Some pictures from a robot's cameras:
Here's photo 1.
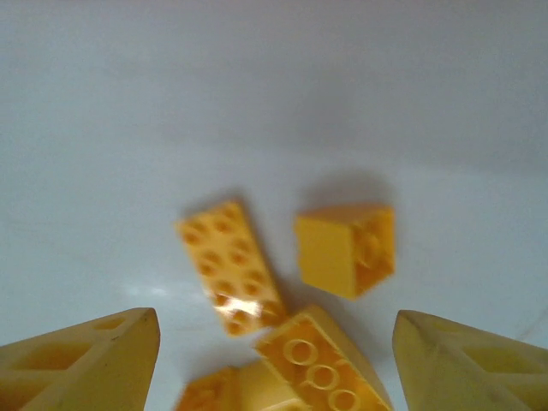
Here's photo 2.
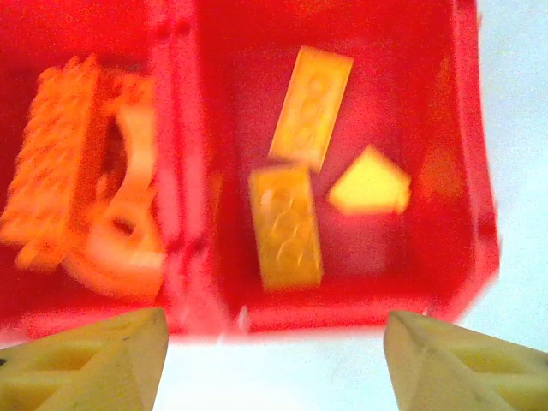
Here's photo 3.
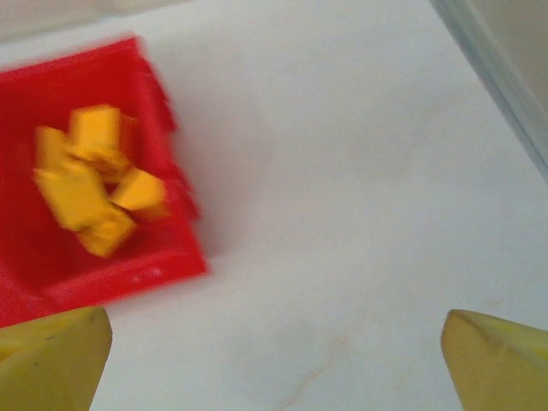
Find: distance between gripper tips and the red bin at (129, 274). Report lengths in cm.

15.8

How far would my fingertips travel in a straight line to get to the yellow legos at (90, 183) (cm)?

19.9

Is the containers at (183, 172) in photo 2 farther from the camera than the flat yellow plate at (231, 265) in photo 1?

no

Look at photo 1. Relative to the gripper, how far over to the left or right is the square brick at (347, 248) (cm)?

right 2.7

